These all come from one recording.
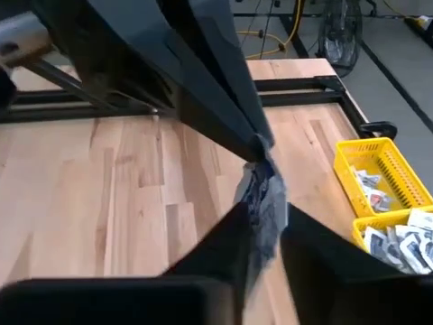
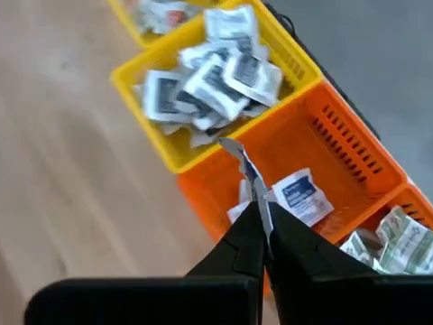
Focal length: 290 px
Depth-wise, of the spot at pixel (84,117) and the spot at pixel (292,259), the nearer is the spot at pixel (292,259).
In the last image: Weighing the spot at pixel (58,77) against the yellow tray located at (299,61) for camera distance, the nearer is the yellow tray located at (299,61).
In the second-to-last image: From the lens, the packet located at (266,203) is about 10 cm away.
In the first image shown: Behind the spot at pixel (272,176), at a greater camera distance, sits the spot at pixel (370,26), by 260 cm.
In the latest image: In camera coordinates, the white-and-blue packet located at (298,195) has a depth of 26 cm.
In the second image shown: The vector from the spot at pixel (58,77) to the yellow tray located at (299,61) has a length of 26 cm.
